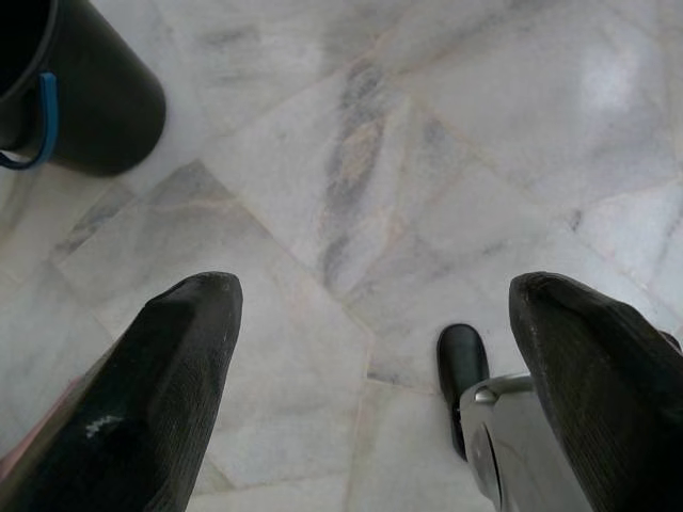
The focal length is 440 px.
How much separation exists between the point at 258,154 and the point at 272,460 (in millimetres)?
509

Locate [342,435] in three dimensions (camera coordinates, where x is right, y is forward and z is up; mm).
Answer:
(-6, 676, -276)

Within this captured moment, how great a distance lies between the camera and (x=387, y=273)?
0.694 metres

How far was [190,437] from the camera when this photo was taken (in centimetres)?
7.1

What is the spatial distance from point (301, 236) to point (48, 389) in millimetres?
555

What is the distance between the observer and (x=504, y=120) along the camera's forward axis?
70.0cm

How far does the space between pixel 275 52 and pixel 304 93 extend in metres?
0.102

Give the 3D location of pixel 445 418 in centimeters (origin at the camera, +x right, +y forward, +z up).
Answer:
(14.9, 65.1, -24.0)

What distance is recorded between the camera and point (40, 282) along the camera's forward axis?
2.745ft

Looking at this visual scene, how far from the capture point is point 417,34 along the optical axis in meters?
0.741

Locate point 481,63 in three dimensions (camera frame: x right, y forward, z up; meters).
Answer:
(0.225, 0.718, 0.322)

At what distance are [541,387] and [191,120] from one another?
830mm

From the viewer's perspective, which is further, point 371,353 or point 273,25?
point 273,25

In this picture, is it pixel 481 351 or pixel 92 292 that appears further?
pixel 92 292

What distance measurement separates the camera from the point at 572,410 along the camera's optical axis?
7.5 cm

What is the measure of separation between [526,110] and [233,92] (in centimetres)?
50.9

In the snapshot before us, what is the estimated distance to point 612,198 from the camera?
663 millimetres

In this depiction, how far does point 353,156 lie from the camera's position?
73.0 centimetres

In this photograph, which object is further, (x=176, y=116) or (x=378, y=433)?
(x=176, y=116)

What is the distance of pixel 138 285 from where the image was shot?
78.6cm

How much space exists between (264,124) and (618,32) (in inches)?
23.65
